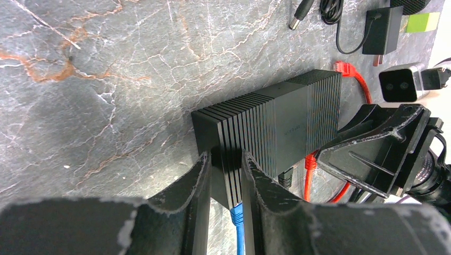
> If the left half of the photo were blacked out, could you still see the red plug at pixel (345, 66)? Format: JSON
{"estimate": "yes"}
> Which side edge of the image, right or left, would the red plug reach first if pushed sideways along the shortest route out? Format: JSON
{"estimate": "right"}
